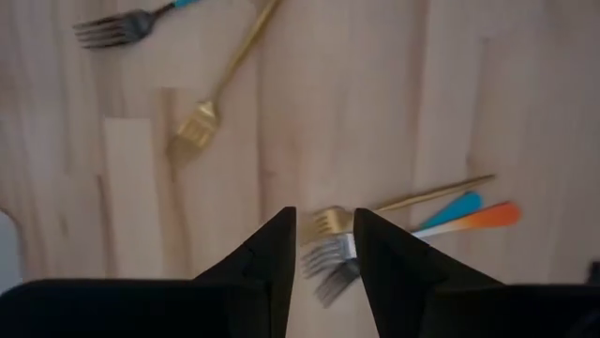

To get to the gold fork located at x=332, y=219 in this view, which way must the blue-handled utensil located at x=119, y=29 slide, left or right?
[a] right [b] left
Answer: [a]
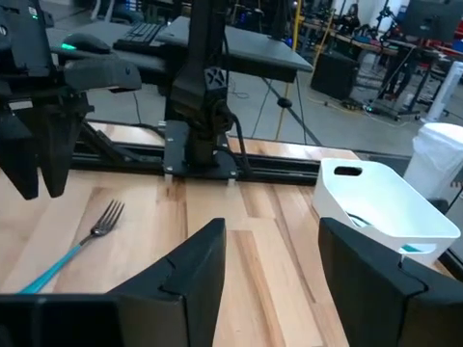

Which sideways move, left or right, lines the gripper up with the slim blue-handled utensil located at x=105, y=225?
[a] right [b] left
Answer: [b]
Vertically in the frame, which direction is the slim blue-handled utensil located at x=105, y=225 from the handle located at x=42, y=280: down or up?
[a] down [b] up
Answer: [b]
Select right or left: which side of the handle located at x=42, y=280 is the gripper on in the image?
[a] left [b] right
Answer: [b]
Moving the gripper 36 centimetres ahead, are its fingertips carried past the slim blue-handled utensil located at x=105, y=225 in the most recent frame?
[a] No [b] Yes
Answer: [b]
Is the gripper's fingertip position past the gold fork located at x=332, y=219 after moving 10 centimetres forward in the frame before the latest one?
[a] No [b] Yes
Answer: [a]
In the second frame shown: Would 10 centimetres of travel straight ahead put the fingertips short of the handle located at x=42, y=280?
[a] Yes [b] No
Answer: [a]
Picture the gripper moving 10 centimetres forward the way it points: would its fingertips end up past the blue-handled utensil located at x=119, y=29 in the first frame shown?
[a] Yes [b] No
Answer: [b]
